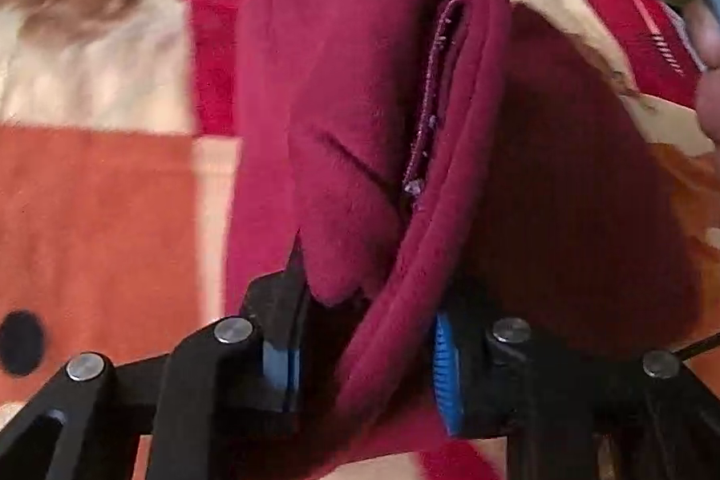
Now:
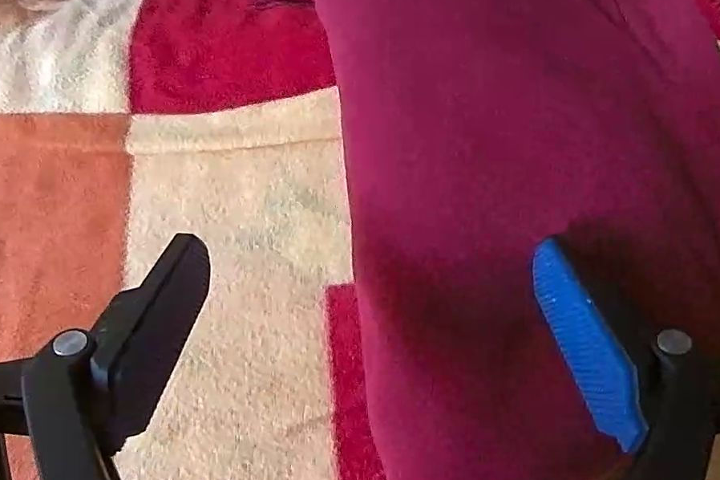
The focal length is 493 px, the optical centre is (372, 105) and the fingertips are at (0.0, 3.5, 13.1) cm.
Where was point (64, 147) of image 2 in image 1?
[129, 163]
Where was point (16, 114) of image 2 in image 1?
[76, 128]
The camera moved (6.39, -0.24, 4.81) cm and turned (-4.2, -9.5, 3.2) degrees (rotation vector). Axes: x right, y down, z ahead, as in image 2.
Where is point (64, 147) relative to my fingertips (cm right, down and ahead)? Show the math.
Match in image 1: (129, 163)
Lens distortion: too large to triangulate
Depth ≈ 20.2 cm
Right of the camera ≈ -14.7 cm
Down from the camera ≈ 2.0 cm
From the fingertips = (right, down, depth) − fingertips = (-14.7, 2.0, 20.2) − (0.0, 3.5, 13.1) = (-14.7, -1.5, 7.1) cm
Between the fingers? no
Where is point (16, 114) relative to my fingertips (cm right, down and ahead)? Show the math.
Match in image 1: (76, 128)
Lens distortion: too large to triangulate
Depth ≈ 20.4 cm
Right of the camera ≈ -18.2 cm
Down from the camera ≈ 0.4 cm
From the fingertips = (right, down, depth) − fingertips = (-18.2, 0.4, 20.4) − (0.0, 3.5, 13.1) = (-18.2, -3.1, 7.3) cm
Between the fingers? no
